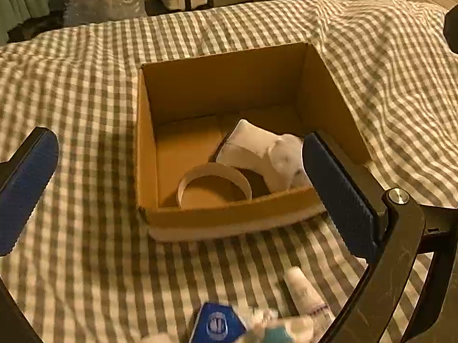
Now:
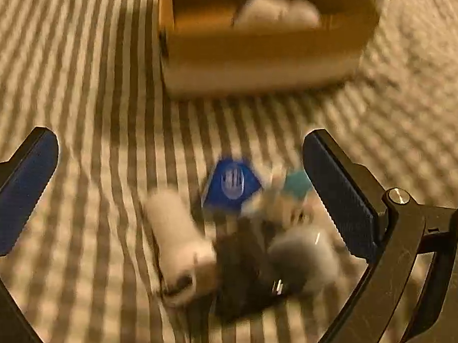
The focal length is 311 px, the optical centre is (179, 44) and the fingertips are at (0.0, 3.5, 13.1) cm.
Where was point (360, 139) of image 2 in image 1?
[344, 274]
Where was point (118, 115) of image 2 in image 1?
[105, 257]
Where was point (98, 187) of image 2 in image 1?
[94, 337]
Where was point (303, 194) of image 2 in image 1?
out of view
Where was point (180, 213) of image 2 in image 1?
out of view
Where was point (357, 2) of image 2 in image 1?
[347, 129]
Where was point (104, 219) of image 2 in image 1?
out of view
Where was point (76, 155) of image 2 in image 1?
[70, 307]
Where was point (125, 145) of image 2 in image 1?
[114, 288]
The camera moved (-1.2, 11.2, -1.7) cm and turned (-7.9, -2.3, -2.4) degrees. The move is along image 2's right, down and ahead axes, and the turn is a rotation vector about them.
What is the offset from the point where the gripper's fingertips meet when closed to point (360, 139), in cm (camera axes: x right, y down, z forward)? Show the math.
Match in image 1: (344, 274)
Lens distortion: too large to triangulate
Depth by eye ≈ 24.2 cm
Right of the camera ≈ 16.8 cm
Down from the camera ≈ 8.8 cm
Offset = (right, down, depth) - fingertips = (16.8, 8.8, 24.2) - (0.0, 3.5, 13.1) = (16.8, 5.3, 11.1) cm
Between the fingers? no
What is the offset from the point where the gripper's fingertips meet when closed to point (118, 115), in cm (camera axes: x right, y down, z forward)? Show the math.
Match in image 1: (105, 257)
Lens distortion: too large to triangulate
Depth by eye ≈ 31.6 cm
Right of the camera ≈ -6.3 cm
Down from the camera ≈ 7.4 cm
Offset = (right, down, depth) - fingertips = (-6.3, 7.4, 31.6) - (0.0, 3.5, 13.1) = (-6.3, 3.9, 18.5) cm
Between the fingers? no
